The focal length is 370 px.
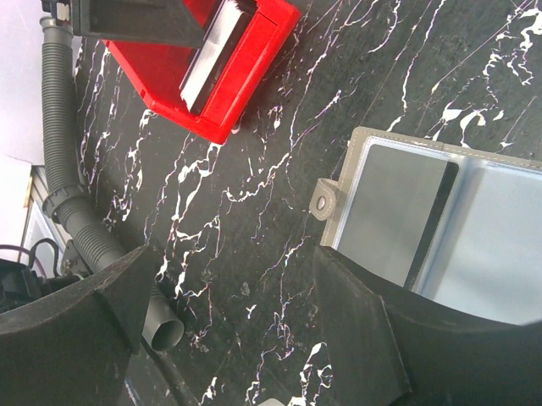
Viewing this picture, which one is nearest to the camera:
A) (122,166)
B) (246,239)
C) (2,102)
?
(246,239)

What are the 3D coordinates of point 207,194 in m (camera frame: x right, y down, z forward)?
(-0.063, -0.008, 0.362)

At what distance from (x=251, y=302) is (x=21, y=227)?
0.657 metres

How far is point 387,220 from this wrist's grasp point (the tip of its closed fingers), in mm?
125

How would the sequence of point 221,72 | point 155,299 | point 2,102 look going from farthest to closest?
point 2,102 > point 155,299 > point 221,72

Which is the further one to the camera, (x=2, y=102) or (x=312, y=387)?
(x=2, y=102)

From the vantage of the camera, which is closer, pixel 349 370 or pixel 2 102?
pixel 349 370

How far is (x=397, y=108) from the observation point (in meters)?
0.247

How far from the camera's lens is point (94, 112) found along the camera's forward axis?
1.728 ft

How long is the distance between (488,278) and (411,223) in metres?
0.048

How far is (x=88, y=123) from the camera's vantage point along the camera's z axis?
54.0 cm

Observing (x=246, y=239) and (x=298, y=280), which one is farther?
(x=246, y=239)

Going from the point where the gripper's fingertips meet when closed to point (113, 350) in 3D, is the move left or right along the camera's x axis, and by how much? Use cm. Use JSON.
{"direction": "left", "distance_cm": 2.7}

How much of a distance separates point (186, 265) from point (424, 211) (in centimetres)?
24.7

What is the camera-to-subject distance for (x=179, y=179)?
0.393 meters

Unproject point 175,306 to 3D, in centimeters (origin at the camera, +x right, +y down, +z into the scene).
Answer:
(-10.5, 11.3, 39.2)

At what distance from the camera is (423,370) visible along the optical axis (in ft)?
0.211

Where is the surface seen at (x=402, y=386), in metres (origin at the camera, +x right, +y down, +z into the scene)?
(0.025, 0.035, 0.072)

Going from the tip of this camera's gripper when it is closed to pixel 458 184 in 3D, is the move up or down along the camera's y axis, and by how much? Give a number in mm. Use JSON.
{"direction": "up", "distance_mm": 31}

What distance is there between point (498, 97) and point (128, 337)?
221mm

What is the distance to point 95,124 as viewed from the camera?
52.6 cm

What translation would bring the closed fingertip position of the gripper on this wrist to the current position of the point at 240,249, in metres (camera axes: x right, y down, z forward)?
(-0.013, 0.021, 0.186)

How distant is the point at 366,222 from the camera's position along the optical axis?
0.245 meters

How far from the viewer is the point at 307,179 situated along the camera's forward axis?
0.950 ft

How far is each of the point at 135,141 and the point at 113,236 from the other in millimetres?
132

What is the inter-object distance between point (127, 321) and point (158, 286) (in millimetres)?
323

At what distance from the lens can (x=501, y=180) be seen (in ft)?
0.655
